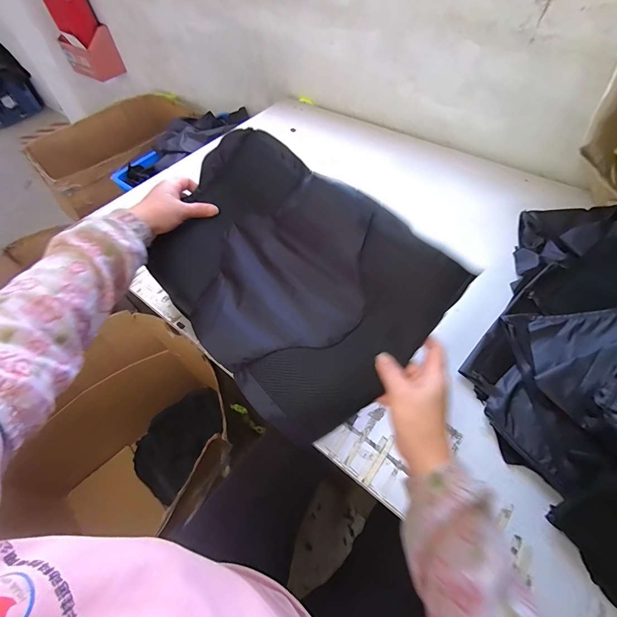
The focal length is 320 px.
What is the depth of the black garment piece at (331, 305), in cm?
42.9
